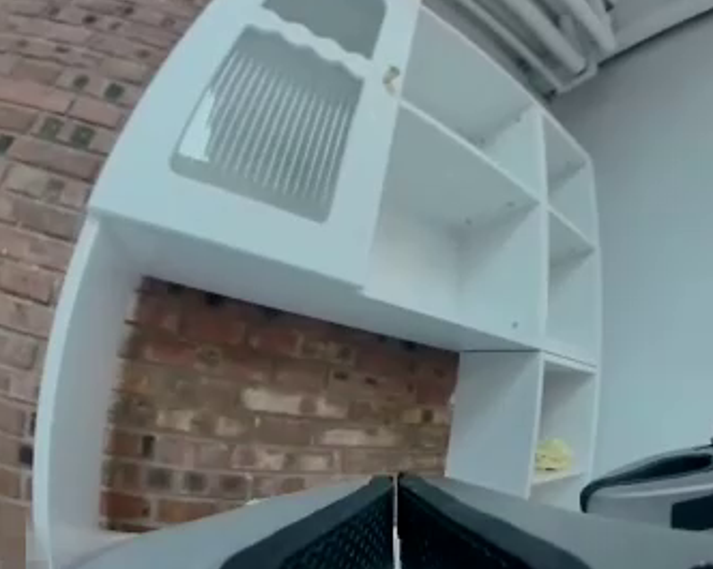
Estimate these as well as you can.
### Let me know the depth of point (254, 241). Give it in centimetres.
It's about 32.3 centimetres away.

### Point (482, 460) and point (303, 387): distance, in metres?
It comes to 0.402 metres.

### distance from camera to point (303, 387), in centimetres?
Roughly 63.2 centimetres from the viewpoint.

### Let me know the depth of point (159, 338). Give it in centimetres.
About 52.9 centimetres.

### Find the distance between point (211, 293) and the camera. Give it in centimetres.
Roughly 58.3 centimetres from the viewpoint.

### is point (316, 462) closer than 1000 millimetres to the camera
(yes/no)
Yes

